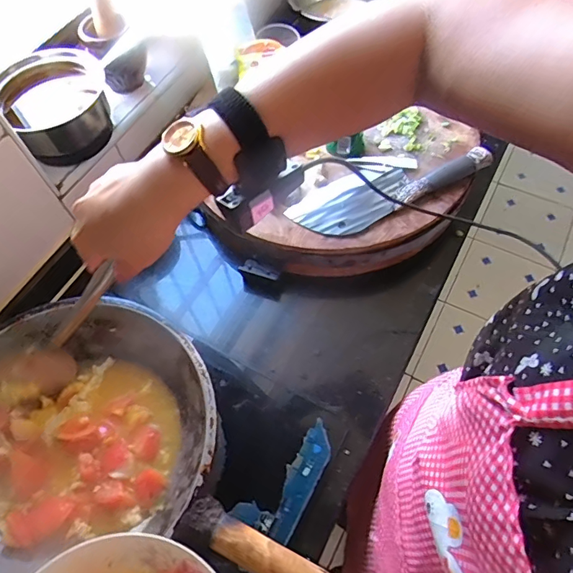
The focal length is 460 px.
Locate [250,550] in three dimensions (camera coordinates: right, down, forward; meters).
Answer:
(-0.032, 0.236, 0.408)

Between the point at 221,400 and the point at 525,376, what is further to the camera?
the point at 221,400

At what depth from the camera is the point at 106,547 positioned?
352 mm

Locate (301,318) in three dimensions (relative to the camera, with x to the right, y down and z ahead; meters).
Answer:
(0.024, 0.050, 0.712)

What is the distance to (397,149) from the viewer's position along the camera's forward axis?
741mm

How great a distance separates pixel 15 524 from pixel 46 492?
3.9 centimetres

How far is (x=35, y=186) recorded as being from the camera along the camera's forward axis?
63.1 centimetres

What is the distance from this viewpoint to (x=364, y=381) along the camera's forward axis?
25.60 inches

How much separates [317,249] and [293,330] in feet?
0.42

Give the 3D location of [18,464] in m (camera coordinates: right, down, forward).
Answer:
(-0.299, 0.199, 0.509)

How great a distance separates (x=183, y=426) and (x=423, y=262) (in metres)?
0.46

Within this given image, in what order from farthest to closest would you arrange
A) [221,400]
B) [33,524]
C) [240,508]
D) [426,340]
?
[426,340], [221,400], [240,508], [33,524]

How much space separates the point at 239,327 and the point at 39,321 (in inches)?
10.64

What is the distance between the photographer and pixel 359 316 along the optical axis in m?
0.72

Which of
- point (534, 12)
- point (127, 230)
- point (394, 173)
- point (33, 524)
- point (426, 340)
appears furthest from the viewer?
point (426, 340)

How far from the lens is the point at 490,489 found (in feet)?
0.81

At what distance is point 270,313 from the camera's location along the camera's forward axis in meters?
0.72

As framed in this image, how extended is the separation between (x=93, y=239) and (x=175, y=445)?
0.977 ft

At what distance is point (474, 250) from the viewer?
1.60 m

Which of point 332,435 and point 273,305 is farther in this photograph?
point 273,305

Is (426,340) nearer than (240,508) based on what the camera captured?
No

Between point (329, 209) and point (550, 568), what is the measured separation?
1.738 feet

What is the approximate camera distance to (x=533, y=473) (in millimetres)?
234
